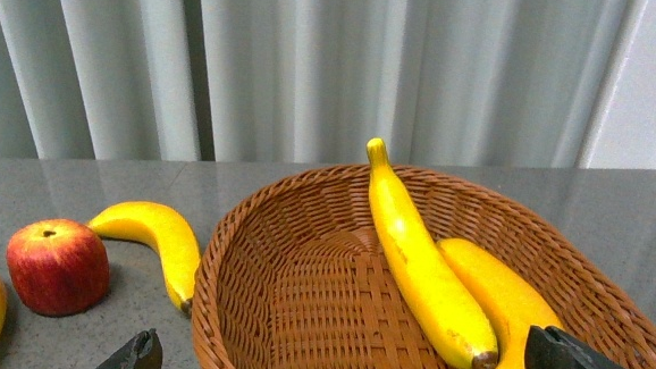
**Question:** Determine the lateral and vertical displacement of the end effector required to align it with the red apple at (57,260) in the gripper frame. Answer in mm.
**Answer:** 179 millimeters left, 107 millimeters down

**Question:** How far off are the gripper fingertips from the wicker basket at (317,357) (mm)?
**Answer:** around 206 millimeters

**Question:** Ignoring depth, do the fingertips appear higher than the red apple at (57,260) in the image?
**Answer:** no

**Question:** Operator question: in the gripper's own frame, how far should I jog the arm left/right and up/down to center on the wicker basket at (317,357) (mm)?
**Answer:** 7 millimeters right, 148 millimeters down

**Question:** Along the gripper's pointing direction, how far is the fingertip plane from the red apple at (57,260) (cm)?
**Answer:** around 19.6 centimeters

